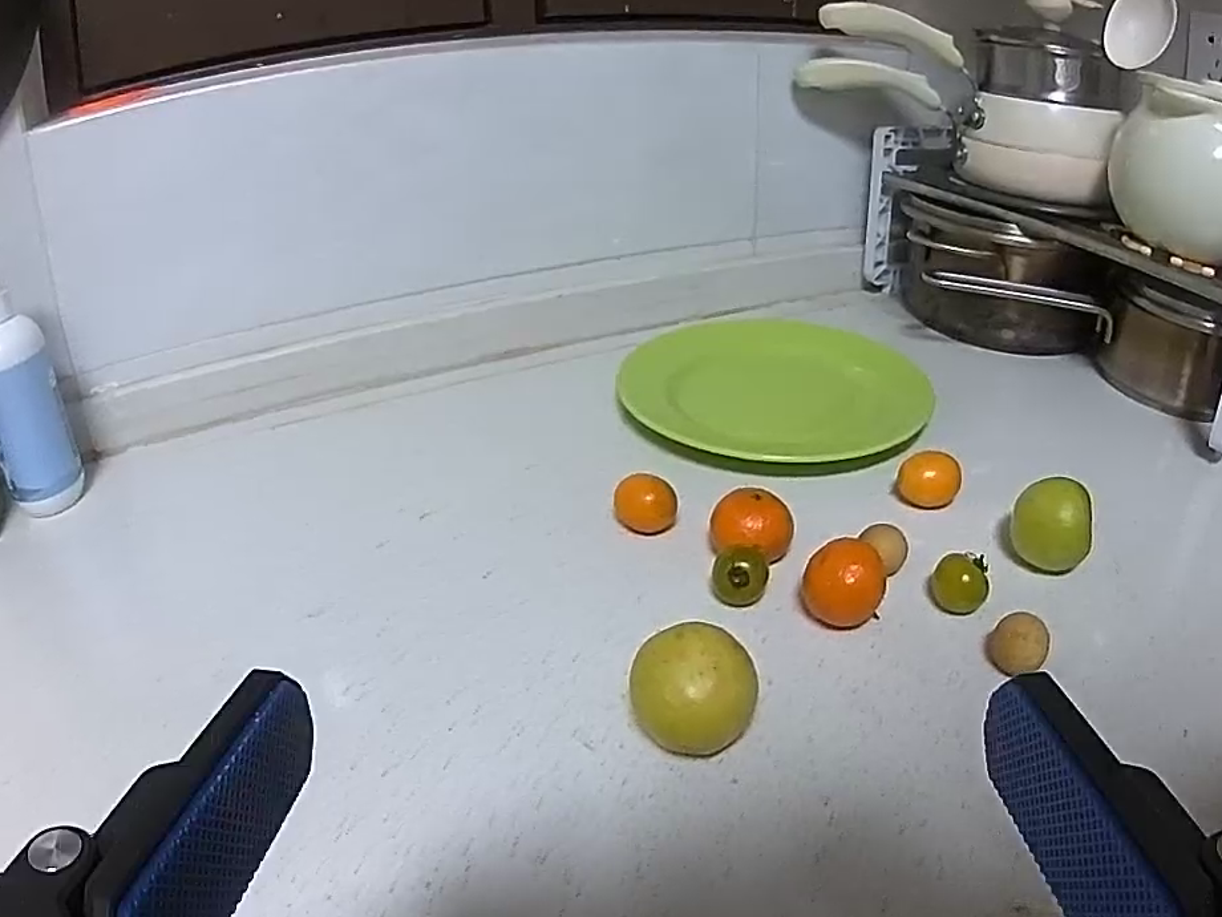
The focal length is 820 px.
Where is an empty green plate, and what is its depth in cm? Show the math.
Position in the image: (775, 395)
Endpoints: (615, 395), (934, 395)
Size in the image = 934 - 615 = 319 px
Real size: about 22.3 cm
Distance = focal length * real size / size in the image = 820 * 22.3 / 319 = 57.3 cm
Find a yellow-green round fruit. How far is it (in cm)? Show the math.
Position in the image: (695, 687)
Endpoints: (645, 642), (740, 737)
Size in the image = sqrt((740 - 645)^2 + (737 - 642)^2) = 134 px
Real size: about 5.2 cm
Distance = focal length * real size / size in the image = 820 * 5.2 / 134 = 31.8 cm
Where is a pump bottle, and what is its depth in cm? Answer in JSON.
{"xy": [24, 395], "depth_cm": 41.0}
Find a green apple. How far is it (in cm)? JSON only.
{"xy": [1051, 524], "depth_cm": 38.2}
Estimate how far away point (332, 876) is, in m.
0.250
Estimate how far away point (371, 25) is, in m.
0.559
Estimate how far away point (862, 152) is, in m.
0.750
